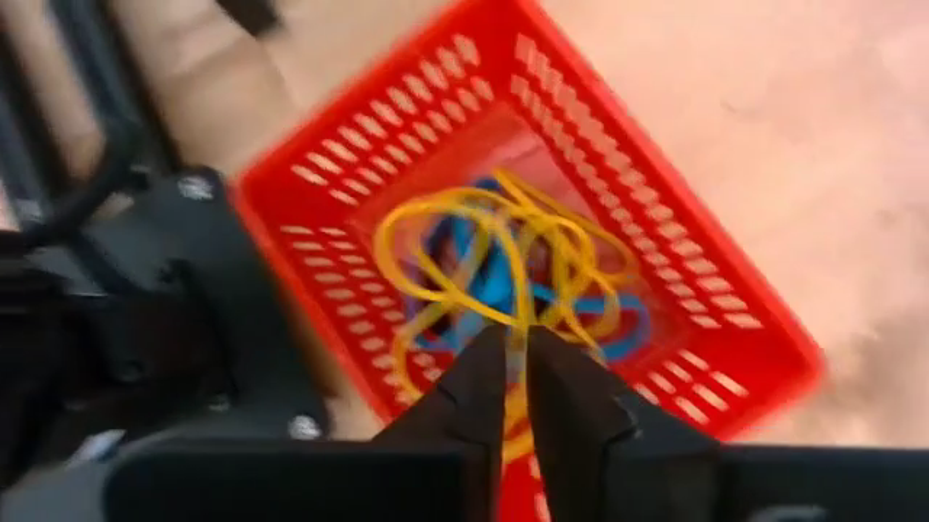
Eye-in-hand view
Please say distance from gripper finger tip until the red basket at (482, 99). Report lengths in centimetres. Number only.
11.9

